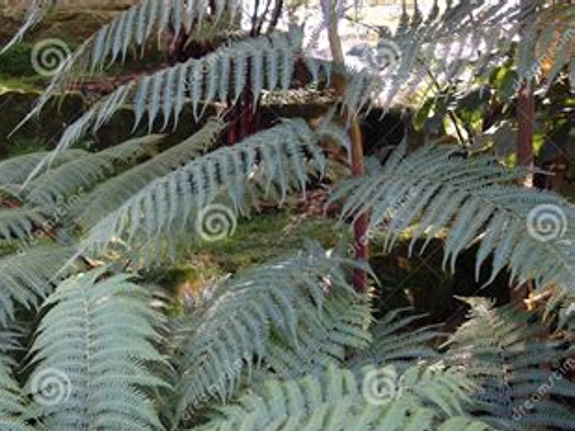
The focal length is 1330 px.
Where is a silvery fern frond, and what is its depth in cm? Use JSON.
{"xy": [203, 188], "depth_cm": 326.5}
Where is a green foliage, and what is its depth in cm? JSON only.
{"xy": [97, 368], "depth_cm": 314.8}
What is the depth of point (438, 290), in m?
3.88
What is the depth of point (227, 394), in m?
3.25
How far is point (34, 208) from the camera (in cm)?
404.2
